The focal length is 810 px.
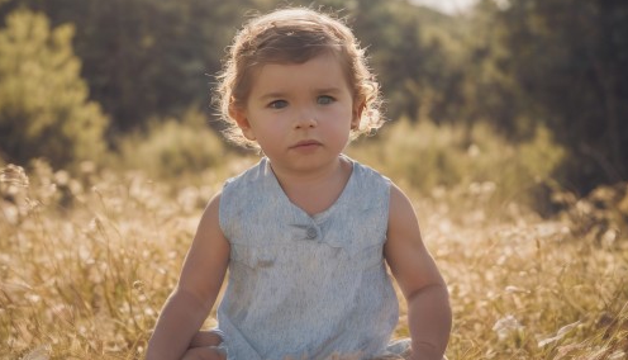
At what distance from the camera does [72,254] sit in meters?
3.93

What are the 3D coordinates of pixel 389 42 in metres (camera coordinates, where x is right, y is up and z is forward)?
(2.35, 4.29, 25.48)

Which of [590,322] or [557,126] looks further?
[557,126]

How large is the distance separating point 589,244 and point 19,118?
8.53 m

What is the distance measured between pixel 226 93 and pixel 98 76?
747 inches

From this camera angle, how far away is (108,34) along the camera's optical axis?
21.0 meters

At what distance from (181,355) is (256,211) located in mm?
507

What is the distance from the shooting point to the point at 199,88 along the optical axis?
21340 mm

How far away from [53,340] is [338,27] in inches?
55.5

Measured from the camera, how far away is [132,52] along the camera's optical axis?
21.1 metres

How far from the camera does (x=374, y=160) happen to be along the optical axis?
11.2 meters

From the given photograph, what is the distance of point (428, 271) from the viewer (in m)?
2.55

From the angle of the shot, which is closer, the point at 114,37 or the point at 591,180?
the point at 591,180

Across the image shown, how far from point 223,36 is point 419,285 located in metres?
20.0

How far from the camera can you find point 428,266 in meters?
2.56

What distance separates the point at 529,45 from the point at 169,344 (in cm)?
853

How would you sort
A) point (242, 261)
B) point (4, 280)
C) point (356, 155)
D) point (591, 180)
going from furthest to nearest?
point (356, 155), point (591, 180), point (4, 280), point (242, 261)

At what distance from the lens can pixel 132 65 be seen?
2110cm

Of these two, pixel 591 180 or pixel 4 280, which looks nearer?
pixel 4 280

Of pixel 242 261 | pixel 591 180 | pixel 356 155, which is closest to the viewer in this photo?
pixel 242 261

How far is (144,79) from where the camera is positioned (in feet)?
68.7

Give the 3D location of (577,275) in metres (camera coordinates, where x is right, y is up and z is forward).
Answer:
(1.07, -0.39, 3.32)

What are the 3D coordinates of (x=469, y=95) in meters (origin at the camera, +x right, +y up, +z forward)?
(3.87, 2.10, 20.41)
